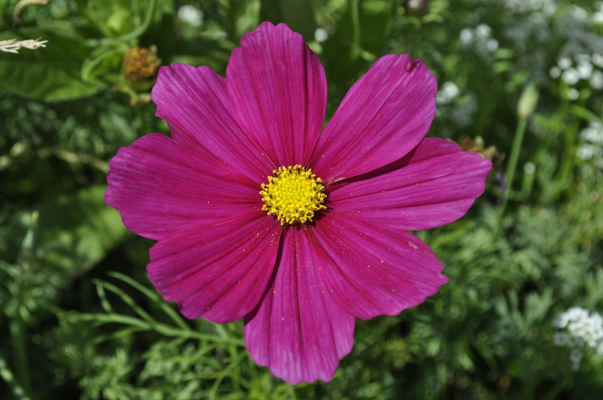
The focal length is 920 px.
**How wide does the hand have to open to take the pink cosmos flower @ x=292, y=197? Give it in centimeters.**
6.9 cm

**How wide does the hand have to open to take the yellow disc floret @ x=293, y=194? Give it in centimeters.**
1.3 cm

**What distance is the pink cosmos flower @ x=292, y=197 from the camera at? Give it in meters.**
0.181 m

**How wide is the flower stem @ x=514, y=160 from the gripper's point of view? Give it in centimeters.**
0.2 cm

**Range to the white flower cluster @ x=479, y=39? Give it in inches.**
12.6 in

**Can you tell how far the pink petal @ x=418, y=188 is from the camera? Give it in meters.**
0.174 m

